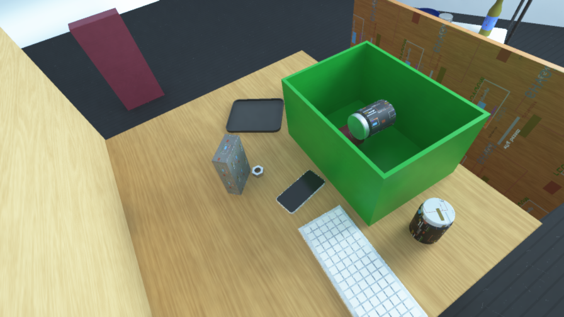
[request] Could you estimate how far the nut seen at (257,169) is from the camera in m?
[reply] approx. 0.846 meters
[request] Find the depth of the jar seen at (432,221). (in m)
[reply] approx. 0.584 meters
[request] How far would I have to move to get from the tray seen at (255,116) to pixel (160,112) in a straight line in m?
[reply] approx. 1.866 meters
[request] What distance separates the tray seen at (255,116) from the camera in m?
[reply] approx. 1.002 meters
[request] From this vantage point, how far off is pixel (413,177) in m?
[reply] approx. 0.619 meters
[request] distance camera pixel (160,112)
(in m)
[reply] approx. 2.541 meters
